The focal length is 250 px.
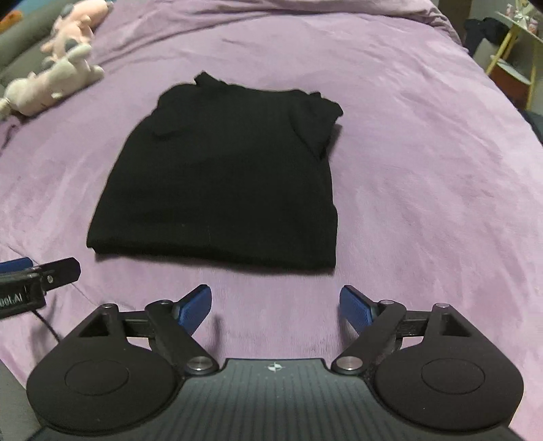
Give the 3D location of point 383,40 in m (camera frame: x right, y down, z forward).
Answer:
(0.248, -0.434, 0.414)

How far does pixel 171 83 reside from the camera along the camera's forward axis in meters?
0.392

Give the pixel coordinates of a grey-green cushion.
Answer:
(17, 51)

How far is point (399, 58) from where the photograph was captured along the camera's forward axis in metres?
0.359

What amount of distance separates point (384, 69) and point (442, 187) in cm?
27.8

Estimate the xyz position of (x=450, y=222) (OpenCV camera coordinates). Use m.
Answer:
(0.162, -0.007, 0.192)

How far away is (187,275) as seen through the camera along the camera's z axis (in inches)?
7.65

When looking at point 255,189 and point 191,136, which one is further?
point 191,136

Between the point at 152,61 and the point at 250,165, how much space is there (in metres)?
0.566

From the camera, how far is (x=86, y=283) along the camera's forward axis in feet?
0.646

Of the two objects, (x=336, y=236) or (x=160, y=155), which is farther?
(x=160, y=155)

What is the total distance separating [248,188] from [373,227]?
0.362 feet

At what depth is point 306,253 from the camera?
0.182 metres

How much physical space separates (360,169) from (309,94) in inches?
5.65

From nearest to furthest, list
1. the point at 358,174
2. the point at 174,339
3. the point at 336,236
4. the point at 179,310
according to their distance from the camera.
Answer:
1. the point at 174,339
2. the point at 179,310
3. the point at 336,236
4. the point at 358,174

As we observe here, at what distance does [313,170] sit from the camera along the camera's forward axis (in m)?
0.203

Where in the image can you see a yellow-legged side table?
[533, 66]

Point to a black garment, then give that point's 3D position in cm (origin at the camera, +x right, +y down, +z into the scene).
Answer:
(223,176), at (-4.5, -4.7, 21.7)

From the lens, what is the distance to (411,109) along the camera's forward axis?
0.285m

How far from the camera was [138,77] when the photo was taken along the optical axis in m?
0.449
